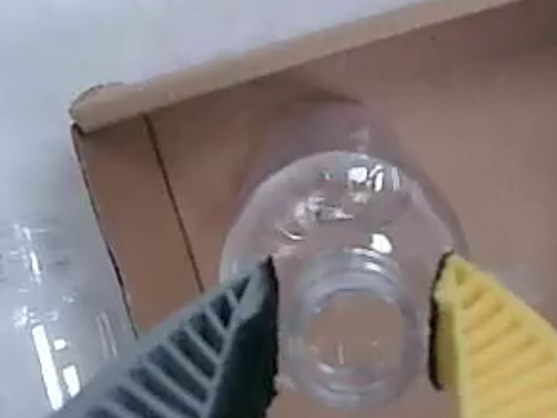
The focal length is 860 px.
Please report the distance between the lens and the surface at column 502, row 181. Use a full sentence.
The surface at column 502, row 181 lies at roughly 0.212 m from the camera.

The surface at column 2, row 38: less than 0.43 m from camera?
Yep

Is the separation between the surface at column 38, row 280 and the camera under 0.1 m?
Nope

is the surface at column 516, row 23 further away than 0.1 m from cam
Yep

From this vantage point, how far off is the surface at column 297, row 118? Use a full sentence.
Along the camera's viewing axis, the surface at column 297, row 118 is 0.209 m out.

